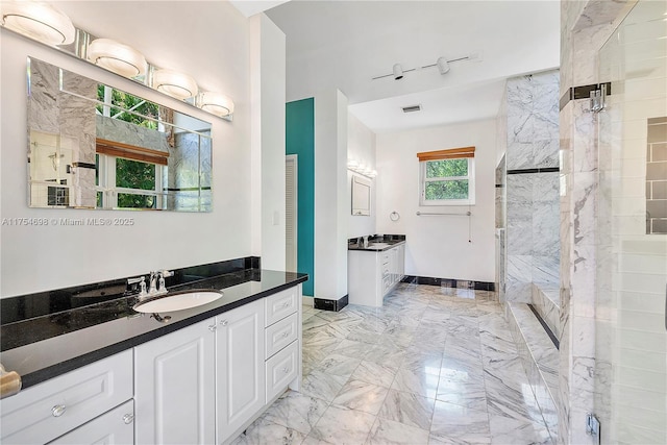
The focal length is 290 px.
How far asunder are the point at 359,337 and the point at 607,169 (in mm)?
2457

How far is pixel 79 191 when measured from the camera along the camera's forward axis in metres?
1.31

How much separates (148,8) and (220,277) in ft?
5.46

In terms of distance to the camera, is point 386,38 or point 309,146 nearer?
point 386,38

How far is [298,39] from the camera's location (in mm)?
3191

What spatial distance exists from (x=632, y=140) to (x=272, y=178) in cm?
220

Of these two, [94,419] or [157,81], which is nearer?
[94,419]

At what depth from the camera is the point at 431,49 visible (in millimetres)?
3078

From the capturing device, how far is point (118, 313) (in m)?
1.26

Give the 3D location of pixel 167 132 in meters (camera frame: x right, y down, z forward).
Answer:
(-1.00, -0.54, 1.74)

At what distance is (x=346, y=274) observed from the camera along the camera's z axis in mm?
4078

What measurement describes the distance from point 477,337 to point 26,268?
3.49m

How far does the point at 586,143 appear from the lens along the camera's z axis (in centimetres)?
139

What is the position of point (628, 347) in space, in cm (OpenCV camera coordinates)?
(135, 57, 132)

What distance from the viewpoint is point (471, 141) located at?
4.95 meters

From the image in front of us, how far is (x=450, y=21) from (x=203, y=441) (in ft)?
12.4

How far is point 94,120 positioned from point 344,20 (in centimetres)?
246

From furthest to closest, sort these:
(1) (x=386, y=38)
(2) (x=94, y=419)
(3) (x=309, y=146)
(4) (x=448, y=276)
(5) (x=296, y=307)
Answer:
1. (4) (x=448, y=276)
2. (3) (x=309, y=146)
3. (1) (x=386, y=38)
4. (5) (x=296, y=307)
5. (2) (x=94, y=419)

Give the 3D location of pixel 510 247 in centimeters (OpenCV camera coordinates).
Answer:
(211, 30, 344)

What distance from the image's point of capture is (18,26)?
1116mm

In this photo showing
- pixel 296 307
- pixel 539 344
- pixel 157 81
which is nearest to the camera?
pixel 157 81

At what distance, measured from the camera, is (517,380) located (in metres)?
2.24

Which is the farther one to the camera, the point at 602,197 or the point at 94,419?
the point at 602,197
